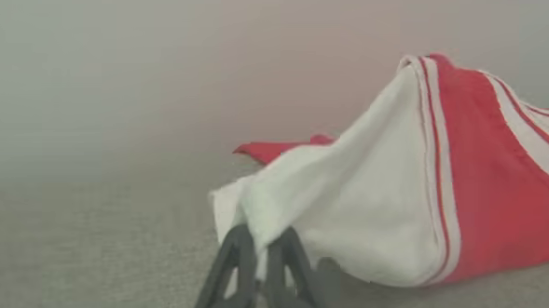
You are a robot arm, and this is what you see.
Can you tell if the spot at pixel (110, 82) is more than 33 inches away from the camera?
no

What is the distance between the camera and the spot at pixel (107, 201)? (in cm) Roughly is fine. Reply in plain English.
The camera sees the spot at pixel (107, 201) at a depth of 26 centimeters.

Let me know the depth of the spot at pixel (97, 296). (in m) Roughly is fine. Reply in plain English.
The depth of the spot at pixel (97, 296) is 0.19 meters.

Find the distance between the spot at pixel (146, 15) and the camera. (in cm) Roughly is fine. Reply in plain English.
Relative to the camera, the spot at pixel (146, 15) sits at a depth of 39 centimeters.

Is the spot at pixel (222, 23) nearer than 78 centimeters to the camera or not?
yes

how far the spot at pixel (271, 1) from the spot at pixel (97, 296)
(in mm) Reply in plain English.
As the crow flies, the spot at pixel (271, 1) to the spot at pixel (97, 296) is 293 millimeters.

